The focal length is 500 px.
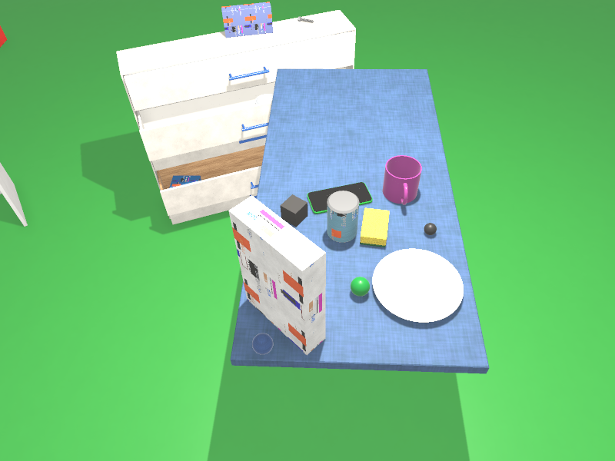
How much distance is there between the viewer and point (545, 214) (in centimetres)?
221.8

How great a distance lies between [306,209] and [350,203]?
14.7 centimetres

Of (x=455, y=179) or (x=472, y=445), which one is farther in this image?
(x=455, y=179)

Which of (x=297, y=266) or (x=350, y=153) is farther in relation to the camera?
(x=350, y=153)

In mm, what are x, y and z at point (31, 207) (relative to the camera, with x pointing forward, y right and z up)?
(2329, -1292, 110)

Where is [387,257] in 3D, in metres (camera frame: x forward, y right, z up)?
(1.155, 0.184, -0.061)

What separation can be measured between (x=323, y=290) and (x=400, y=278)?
29.5 cm

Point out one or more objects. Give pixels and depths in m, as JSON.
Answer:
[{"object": "mug", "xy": [398, 186], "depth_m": 1.247}, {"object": "block", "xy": [294, 210], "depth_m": 1.216}, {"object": "ball", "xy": [360, 286], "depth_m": 1.075}, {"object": "sponge", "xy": [374, 227], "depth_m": 1.194}]

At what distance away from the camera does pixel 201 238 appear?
85.61 inches

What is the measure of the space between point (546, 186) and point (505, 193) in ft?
0.672

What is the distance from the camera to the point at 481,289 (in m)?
1.964

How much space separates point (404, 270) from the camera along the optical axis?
1.143 metres

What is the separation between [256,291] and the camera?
40.43 inches

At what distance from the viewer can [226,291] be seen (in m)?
1.986

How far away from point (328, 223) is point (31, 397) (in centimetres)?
127.9

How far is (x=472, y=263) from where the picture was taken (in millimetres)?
2050

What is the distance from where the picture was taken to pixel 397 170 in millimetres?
1321

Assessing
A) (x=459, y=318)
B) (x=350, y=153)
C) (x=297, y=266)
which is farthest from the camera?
(x=350, y=153)
